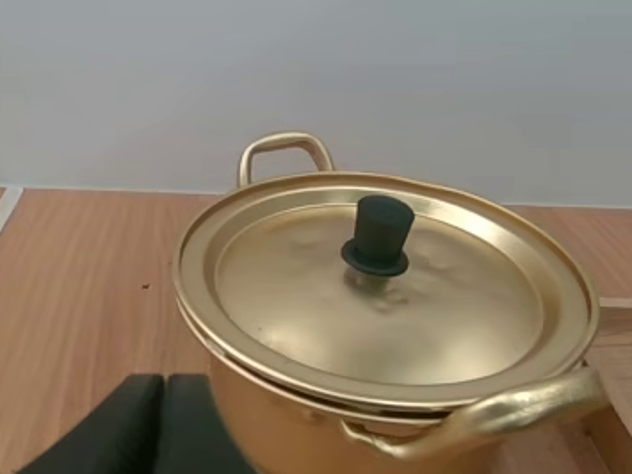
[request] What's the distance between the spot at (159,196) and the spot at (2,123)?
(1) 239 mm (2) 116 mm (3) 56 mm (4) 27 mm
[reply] 2
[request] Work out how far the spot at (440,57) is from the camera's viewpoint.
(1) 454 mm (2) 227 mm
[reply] 1
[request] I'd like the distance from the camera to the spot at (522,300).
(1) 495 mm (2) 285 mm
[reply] 2
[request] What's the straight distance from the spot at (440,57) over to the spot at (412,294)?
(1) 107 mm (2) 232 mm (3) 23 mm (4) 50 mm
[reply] 2
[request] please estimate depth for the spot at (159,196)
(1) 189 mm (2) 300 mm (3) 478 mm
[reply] 3
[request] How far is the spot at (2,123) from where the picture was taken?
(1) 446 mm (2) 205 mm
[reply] 1
